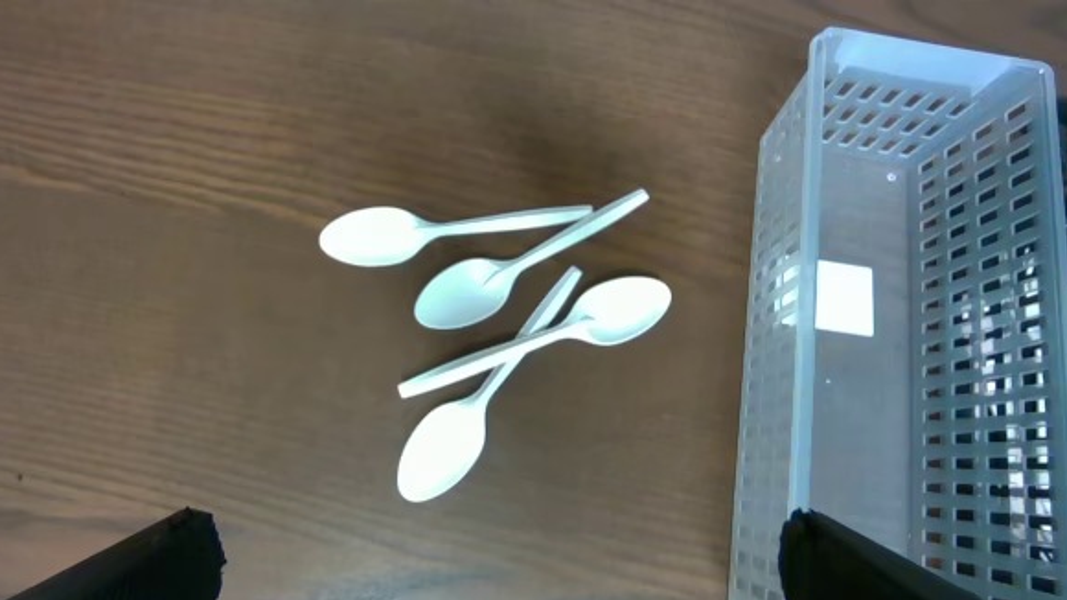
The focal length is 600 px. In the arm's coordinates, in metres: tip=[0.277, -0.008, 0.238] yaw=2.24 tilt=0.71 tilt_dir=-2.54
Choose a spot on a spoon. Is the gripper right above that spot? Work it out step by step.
Spoon: at (466, 291)
Spot straight below the gripper: (462, 502)
Offset right in the picture ≈ -0.001 m
Offset up in the picture ≈ 0.120 m
Picture right, in the arm's axes = (cos(yaw), sin(yaw)) = (cos(2.24), sin(2.24)) = (-0.620, 0.784)
Picture up, in the arm's axes = (-sin(yaw), cos(yaw)) = (-0.784, -0.620)
Move = offset right × picture right + offset up × picture up = -0.001 × (-0.620, 0.784) + 0.120 × (-0.784, -0.620) = (-0.093, -0.075) m
Target = tip + move = (0.277, -0.008) + (-0.093, -0.075) = (0.184, -0.083) m
Length of the move = √((-0.093)² + (-0.075)²) = 0.119 m
Lined up (within 0.02 m)? 0.119 ≥ 0.02, so no
